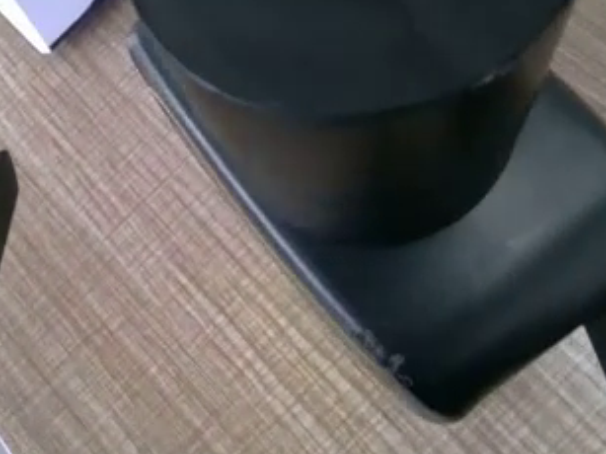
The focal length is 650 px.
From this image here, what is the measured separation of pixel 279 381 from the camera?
0.170 metres

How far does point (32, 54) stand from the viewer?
0.204 meters

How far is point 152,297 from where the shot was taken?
0.178m

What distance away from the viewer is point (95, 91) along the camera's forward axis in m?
0.197

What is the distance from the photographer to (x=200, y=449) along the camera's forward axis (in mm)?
167

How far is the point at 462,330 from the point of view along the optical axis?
0.071 metres

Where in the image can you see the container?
[376,85]

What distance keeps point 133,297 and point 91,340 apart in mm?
17

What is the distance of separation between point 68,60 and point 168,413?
0.384 feet

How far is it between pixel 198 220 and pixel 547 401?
0.100 metres

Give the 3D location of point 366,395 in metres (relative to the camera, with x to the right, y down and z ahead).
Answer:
(0.015, 0.042, 0.167)

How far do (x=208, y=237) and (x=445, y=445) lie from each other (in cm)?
8.1

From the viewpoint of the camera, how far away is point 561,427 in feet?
0.530

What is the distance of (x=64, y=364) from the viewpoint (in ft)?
0.576

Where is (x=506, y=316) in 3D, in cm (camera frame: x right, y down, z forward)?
(2.1, 0.9, 7.2)
